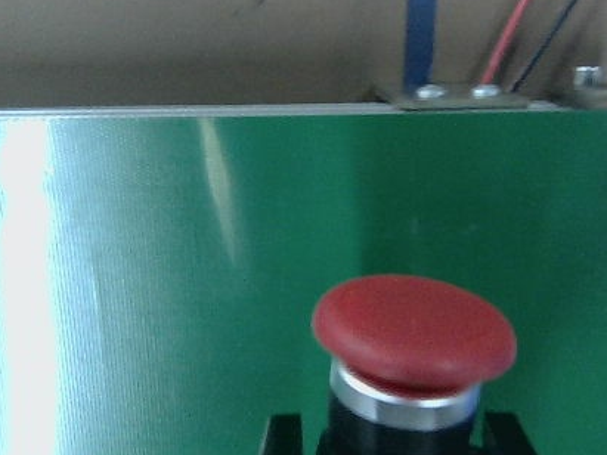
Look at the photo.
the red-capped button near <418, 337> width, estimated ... 4.2 cm
